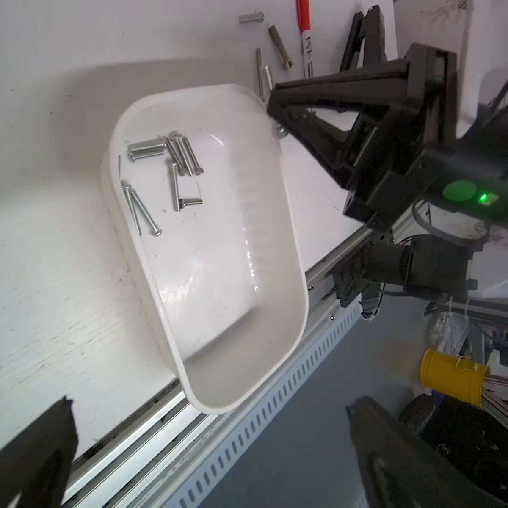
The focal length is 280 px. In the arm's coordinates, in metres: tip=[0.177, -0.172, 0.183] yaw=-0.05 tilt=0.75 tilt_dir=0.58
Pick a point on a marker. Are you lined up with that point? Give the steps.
Marker: pixel (304, 20)
Spot straight below the gripper: (90, 306)
Offset right in the picture ≈ 0.256 m
Offset up in the picture ≈ 0.305 m
Picture right, in the arm's axes = (cos(yaw), sin(yaw)) = (cos(-0.05), sin(-0.05)) = (0.999, -0.050)
Picture up, in the arm's axes = (-sin(yaw), cos(yaw)) = (0.050, 0.999)
Move = offset right * picture right + offset up * picture up = 0.256 * (0.999, -0.050) + 0.305 * (0.050, 0.999) = (0.271, 0.292) m
Goal = tip + move = (0.177, -0.172) + (0.271, 0.292) = (0.448, 0.120) m
Length of the move = sqrt(0.271^2 + 0.292^2) = 0.398 m
Lined up (within 0.02 m)? 0.398 >= 0.02, so no
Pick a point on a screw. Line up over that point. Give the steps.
Screw: pixel (157, 231)
Spot straight below the gripper: (90, 306)
Offset right in the picture ≈ 0.057 m
Offset up in the picture ≈ 0.057 m
Picture right, in the arm's axes = (cos(yaw), sin(yaw)) = (cos(-0.05), sin(-0.05)) = (0.999, -0.050)
Picture up, in the arm's axes = (-sin(yaw), cos(yaw)) = (0.050, 0.999)
Move = offset right * picture right + offset up * picture up = 0.057 * (0.999, -0.050) + 0.057 * (0.050, 0.999) = (0.060, 0.054) m
Goal = tip + move = (0.177, -0.172) + (0.060, 0.054) = (0.237, -0.118) m
Length of the move = sqrt(0.060^2 + 0.054^2) = 0.081 m
Lined up before moving (within 0.02 m)? 0.081 >= 0.02, so no
